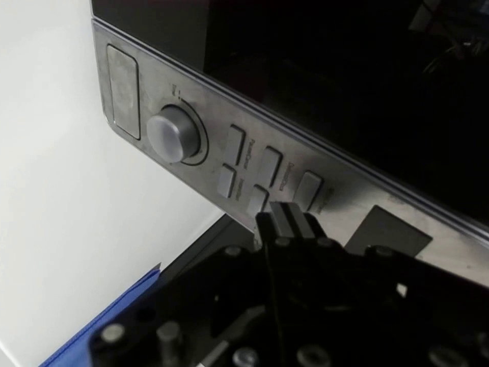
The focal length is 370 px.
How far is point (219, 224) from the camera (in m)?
0.61
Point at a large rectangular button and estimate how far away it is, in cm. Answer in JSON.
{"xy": [122, 64], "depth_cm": 20.6}
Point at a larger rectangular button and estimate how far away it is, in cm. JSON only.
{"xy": [272, 157], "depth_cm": 16.7}
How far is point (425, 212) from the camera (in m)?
0.13
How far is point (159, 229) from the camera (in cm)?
44.2
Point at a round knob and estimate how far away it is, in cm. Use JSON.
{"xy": [172, 131], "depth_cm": 19.0}
